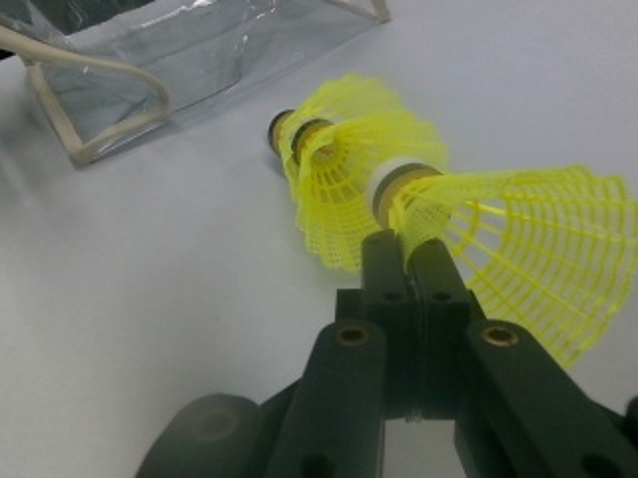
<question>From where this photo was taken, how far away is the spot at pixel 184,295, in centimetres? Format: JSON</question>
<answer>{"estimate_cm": 19.7}</answer>
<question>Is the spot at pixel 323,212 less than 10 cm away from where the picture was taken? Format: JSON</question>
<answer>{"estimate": false}</answer>
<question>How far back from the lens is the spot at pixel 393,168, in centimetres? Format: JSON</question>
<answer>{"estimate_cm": 13.6}</answer>
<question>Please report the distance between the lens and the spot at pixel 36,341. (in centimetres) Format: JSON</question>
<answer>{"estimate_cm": 20.0}</answer>
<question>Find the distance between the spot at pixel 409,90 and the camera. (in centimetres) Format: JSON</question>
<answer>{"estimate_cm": 26.0}</answer>
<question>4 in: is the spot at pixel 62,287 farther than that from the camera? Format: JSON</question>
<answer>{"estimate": true}</answer>
